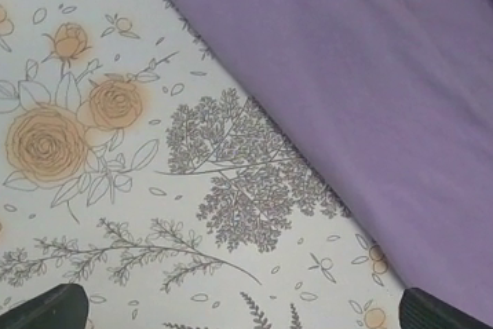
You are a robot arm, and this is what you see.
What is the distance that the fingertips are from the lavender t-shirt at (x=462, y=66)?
25.5 centimetres.

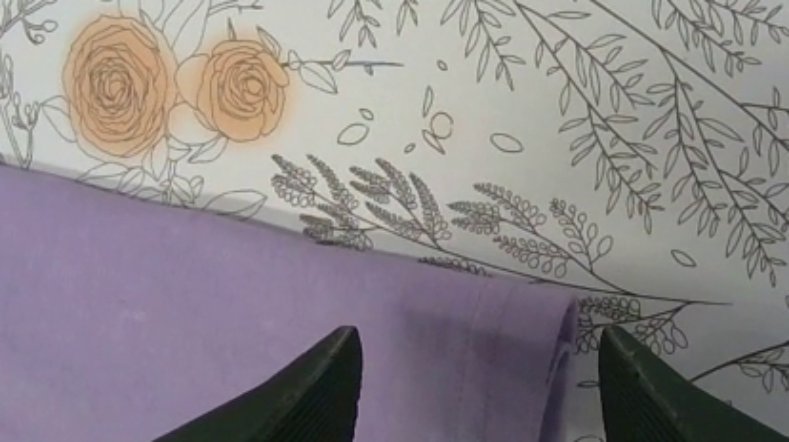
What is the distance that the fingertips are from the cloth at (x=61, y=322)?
13.9 centimetres.

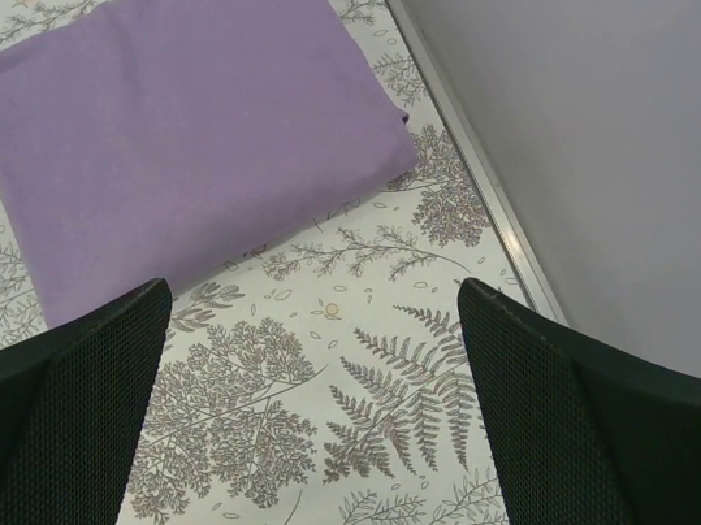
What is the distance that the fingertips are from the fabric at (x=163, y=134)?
21.9 centimetres.

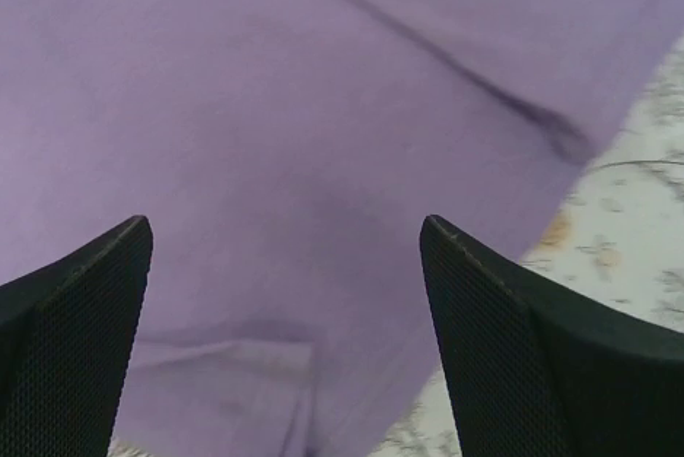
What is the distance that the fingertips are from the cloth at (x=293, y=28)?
13.7 centimetres.

